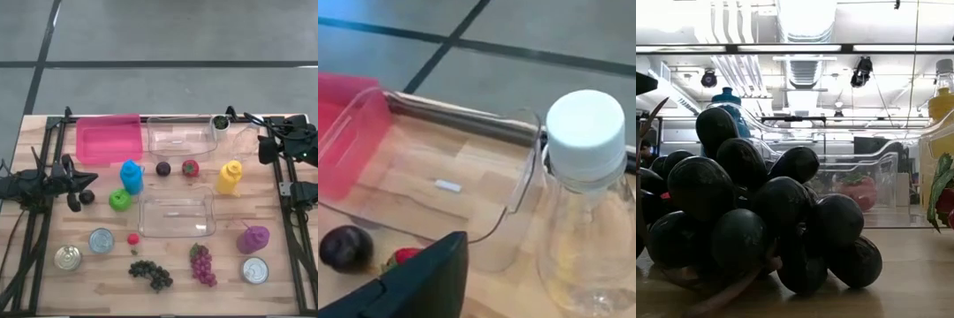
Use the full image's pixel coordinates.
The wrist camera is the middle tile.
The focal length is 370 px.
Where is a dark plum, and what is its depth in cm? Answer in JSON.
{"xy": [345, 247], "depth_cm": 41.7}
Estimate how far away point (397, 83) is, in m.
2.06
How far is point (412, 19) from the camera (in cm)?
239.7
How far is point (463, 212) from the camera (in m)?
0.47
